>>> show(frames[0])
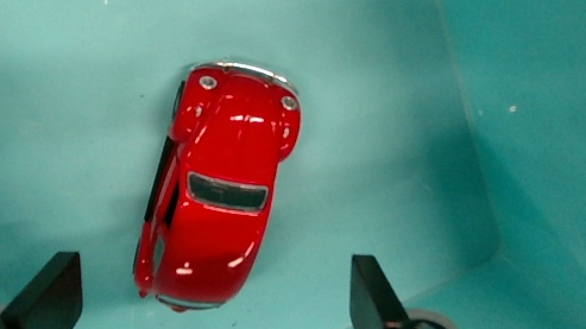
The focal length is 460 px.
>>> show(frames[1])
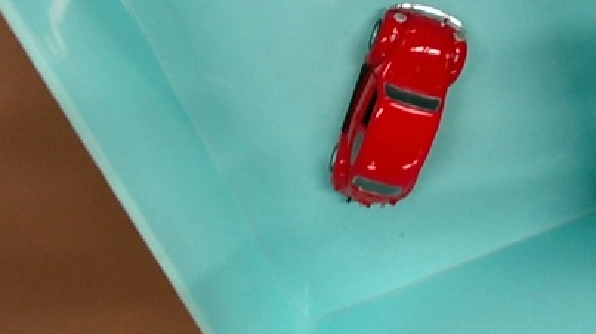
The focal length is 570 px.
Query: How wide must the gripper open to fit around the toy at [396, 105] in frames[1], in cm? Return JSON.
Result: {"estimate_cm": 4.7}
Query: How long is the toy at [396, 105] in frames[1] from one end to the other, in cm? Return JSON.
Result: {"estimate_cm": 10.8}
